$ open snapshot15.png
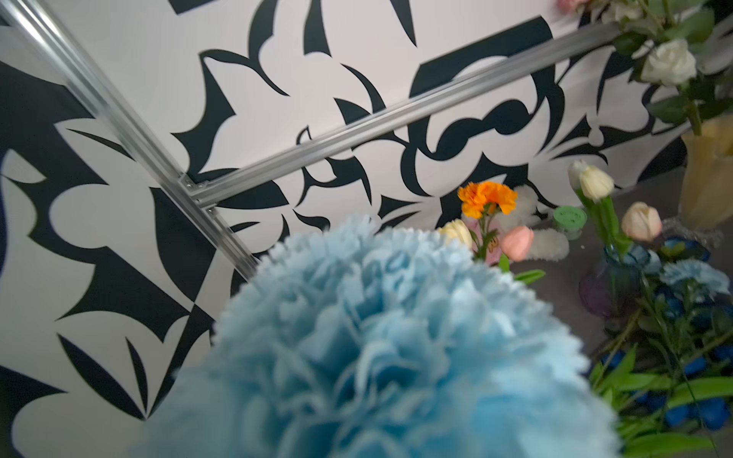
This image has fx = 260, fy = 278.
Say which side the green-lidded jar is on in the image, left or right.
Right

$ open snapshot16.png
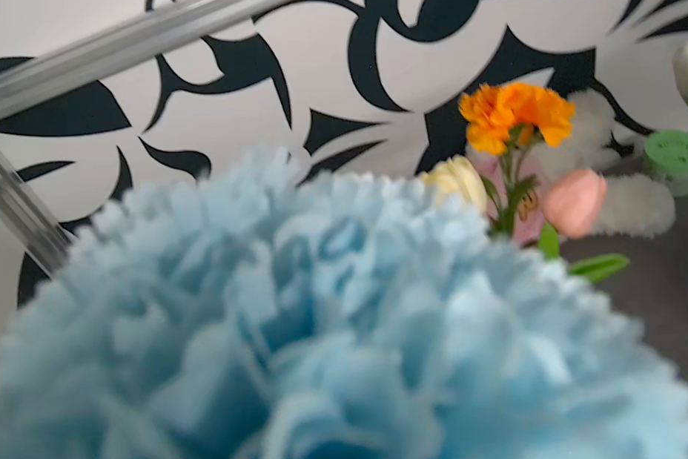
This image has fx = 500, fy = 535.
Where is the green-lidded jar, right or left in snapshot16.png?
Right

